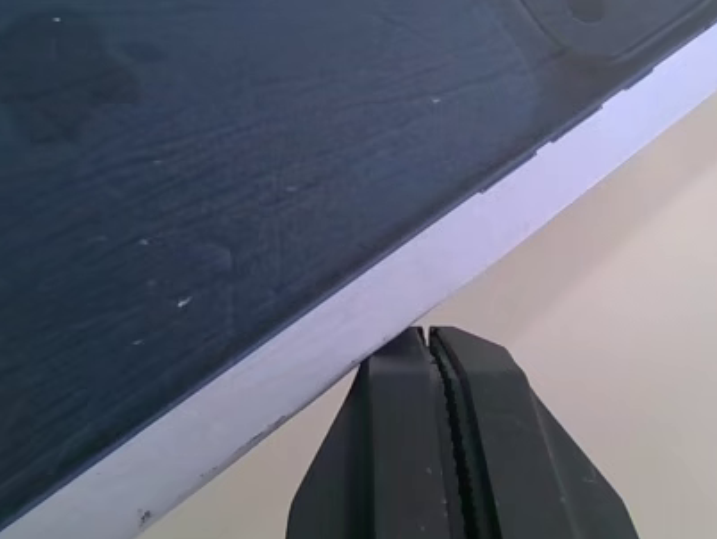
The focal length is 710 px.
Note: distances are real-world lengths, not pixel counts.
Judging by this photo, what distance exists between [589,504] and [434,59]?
0.066m

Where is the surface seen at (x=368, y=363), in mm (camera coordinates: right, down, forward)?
(1, 11, 82)

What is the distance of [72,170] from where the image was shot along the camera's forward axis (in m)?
0.088

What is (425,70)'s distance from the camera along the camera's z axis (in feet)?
0.338

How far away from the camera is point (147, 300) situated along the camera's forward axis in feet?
0.283

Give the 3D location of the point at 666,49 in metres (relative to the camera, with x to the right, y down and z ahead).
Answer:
(0.049, -0.035, 0.113)

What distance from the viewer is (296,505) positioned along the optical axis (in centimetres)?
6.9

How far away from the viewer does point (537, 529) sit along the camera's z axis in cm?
6.1

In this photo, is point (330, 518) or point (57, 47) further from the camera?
point (57, 47)

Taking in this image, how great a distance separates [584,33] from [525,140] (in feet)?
0.074

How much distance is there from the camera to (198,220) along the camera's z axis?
3.57 inches

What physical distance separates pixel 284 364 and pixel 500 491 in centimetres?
3.4

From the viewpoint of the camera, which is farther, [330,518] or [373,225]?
[373,225]

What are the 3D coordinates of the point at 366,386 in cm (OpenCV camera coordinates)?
(0.1, 1.3, 7.8)

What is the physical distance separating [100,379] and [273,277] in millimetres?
24

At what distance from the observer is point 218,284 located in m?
0.089

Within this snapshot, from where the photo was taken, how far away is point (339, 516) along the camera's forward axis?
65 mm

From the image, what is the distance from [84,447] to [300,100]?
0.052 m

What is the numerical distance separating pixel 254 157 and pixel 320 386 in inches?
1.23

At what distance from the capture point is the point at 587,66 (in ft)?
0.359

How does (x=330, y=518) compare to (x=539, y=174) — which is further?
(x=539, y=174)
